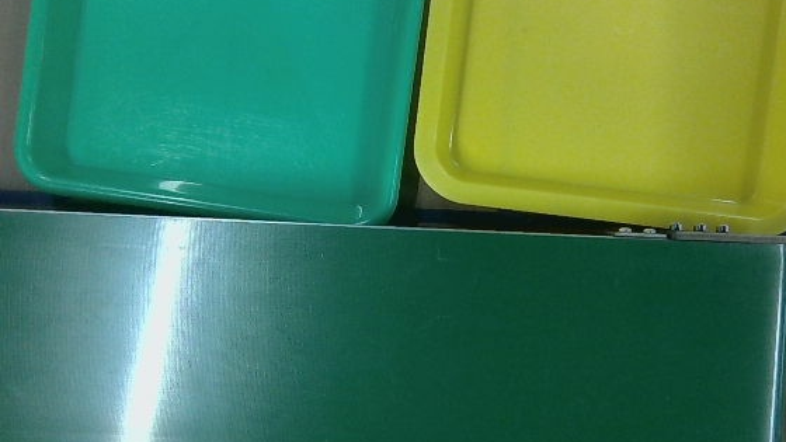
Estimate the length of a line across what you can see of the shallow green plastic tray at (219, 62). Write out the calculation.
Real size: about 24.8 cm
Opposite edges: (29, 31), (413, 71)
Apparent size = sqrt((413 - 29)^2 + (71 - 31)^2) = 386 px
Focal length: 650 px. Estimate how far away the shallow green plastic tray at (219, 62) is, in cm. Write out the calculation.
Distance = focal length * real size / apparent size = 650 * 24.8 / 386 = 41.8 cm
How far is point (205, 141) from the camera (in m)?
0.446
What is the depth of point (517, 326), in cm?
38.7
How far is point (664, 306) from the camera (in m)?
0.387
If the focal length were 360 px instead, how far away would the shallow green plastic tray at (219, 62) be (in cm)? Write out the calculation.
Distance = focal length * real size / apparent size = 360 * 24.8 / 386 = 23.1 cm
